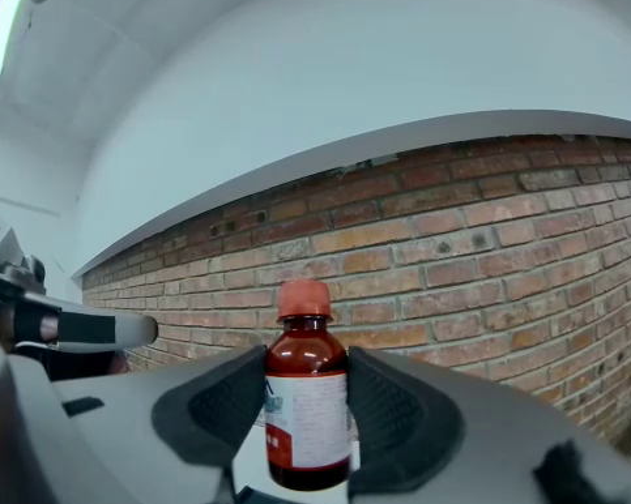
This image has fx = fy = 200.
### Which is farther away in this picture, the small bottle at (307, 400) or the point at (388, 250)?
point at (388, 250)

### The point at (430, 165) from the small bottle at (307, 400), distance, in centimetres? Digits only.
52

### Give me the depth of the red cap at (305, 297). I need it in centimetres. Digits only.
10

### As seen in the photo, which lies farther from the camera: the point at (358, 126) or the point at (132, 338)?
point at (358, 126)

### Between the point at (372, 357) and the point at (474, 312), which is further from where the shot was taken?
point at (474, 312)

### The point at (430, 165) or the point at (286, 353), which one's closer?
point at (286, 353)

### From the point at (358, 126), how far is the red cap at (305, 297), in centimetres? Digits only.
38

